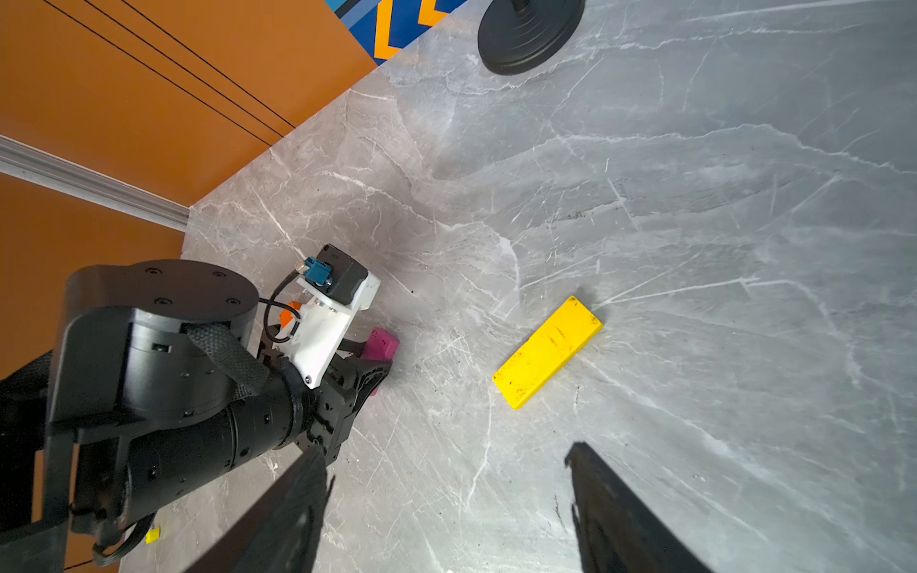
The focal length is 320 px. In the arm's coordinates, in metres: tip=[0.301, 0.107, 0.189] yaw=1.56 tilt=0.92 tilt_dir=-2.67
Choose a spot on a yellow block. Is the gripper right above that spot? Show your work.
Yellow block: pixel (547, 353)
Spot straight below the gripper: (573, 422)
Error right in the picture: about -0.010 m
Error up in the picture: about 0.046 m
Picture right, in the arm's axes = (cos(yaw), sin(yaw)) = (cos(1.56), sin(1.56)) = (0.011, 1.000)
Picture up, in the arm's axes = (-sin(yaw), cos(yaw)) = (-1.000, 0.011)
Move = error right * picture right + error up * picture up = -0.010 * (0.011, 1.000) + 0.046 * (-1.000, 0.011) = (-0.046, -0.009) m
New position = tip + move = (0.301, 0.107) + (-0.046, -0.009) = (0.255, 0.098) m
Distance to move = sqrt((-0.046)^2 + (-0.009)^2) = 0.047 m
Lined up (within 0.02 m)? 0.047 >= 0.02, so no
